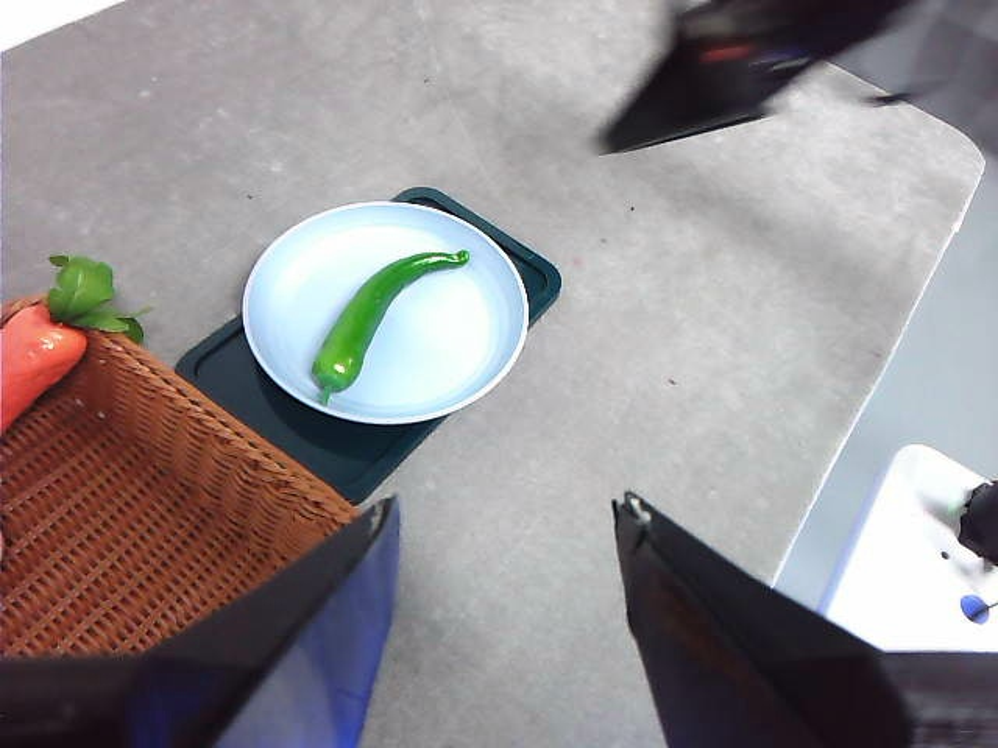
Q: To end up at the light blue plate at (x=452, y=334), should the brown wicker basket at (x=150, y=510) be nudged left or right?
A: right
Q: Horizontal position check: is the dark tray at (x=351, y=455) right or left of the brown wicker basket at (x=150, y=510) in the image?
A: right
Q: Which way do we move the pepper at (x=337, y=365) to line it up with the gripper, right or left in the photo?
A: right
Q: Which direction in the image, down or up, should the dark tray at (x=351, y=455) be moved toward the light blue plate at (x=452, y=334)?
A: up
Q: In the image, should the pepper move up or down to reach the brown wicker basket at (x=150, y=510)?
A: down
